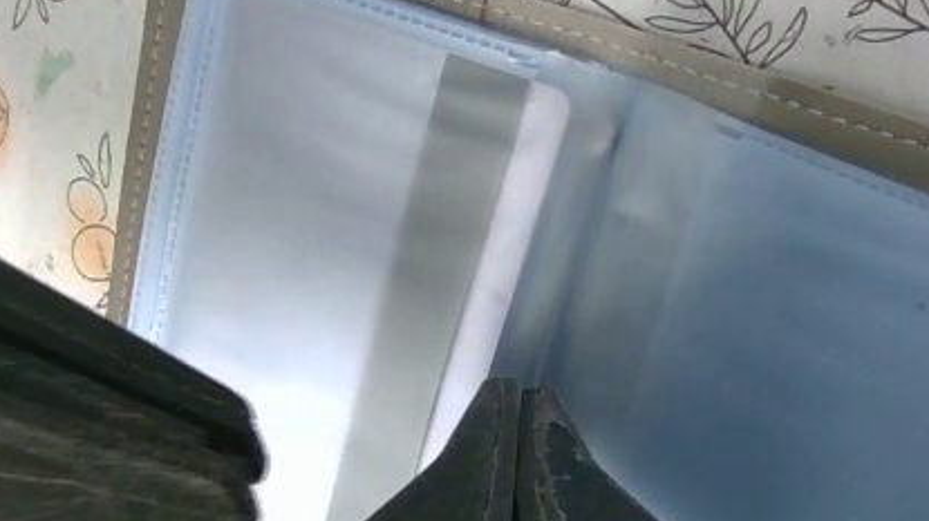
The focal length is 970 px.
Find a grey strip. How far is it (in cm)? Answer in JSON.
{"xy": [480, 95], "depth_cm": 13.7}
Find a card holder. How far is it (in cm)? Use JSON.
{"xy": [448, 197], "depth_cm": 14.2}
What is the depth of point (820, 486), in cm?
12.8
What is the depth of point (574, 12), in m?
0.141
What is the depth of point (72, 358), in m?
0.095
